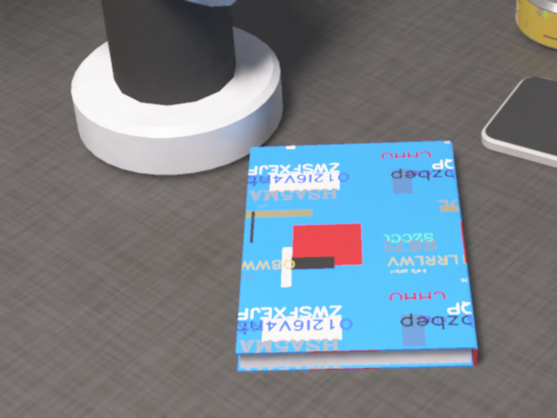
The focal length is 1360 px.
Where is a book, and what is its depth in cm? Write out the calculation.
Pixel: (354, 259)
Edges: (243, 258), (465, 253)
Size in the image = sqrt((465 - 243)**2 + (258 - 253)**2) = 222 px
Actual size ~ 11.8 cm
Distance = focal length * actual size / size in the image = 1360 * 11.8 / 222 = 72.3 cm
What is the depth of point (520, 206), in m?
0.769
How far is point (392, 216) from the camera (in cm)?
74.8
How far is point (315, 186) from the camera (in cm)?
77.3
